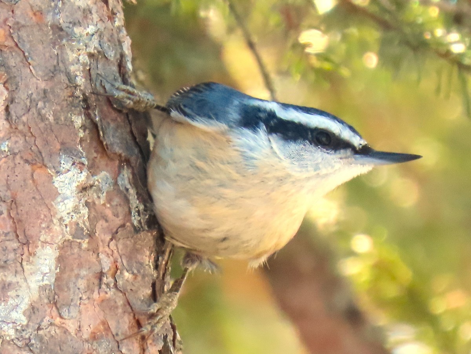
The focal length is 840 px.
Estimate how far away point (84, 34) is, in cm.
18.0
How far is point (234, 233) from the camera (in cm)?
18.6
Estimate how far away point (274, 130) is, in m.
0.194
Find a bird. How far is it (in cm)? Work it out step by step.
Pixel: (241, 172)
Endpoints: (151, 193), (417, 155)
Size in the image = sqrt((417 - 151)^2 + (193 - 155)^2) = 269 px
True size ≈ 6.1 cm
Depth = focal length * true size / size in the image = 840 * 6.1 / 269 = 19.0 cm
